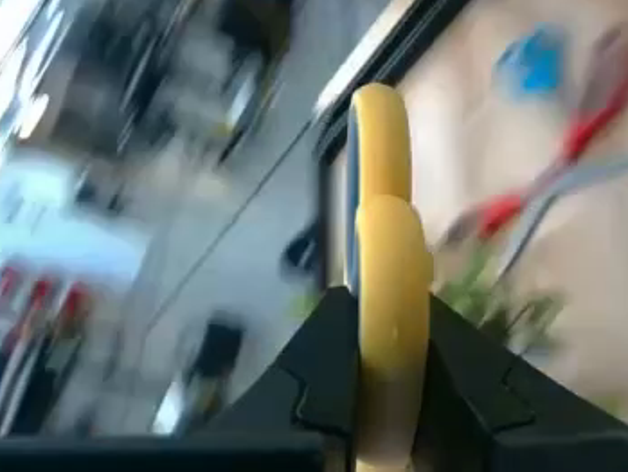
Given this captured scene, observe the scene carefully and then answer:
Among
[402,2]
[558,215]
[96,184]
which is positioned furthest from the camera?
[96,184]

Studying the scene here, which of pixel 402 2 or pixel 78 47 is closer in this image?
pixel 402 2

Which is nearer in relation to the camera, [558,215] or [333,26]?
[558,215]

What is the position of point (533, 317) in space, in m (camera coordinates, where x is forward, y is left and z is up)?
(0.290, -0.109, -0.041)

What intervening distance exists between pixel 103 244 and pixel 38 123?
3.150ft

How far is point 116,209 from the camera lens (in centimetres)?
422.5

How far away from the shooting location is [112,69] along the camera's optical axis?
14.104 feet

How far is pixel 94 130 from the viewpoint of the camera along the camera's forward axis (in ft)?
13.883

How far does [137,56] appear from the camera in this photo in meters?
4.365

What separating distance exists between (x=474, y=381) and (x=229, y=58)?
15.674 feet

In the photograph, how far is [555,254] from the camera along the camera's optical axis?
38.9 cm

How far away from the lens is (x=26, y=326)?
12.559ft

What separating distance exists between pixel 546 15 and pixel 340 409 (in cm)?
50.8

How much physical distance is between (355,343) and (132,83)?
4625 mm

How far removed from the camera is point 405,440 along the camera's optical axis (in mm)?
84

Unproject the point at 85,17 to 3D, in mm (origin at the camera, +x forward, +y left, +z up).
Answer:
(4262, 1695, 1623)

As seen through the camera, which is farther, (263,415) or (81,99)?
(81,99)

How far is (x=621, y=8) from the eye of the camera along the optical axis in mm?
408

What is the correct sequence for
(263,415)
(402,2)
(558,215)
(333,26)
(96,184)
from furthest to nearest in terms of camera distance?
(96,184) > (333,26) > (402,2) > (558,215) > (263,415)

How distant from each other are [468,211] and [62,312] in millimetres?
3954

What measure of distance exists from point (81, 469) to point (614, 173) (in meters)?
0.393

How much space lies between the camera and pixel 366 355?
0.080 m

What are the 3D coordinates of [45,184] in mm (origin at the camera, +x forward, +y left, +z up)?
(4066, 1865, 359)
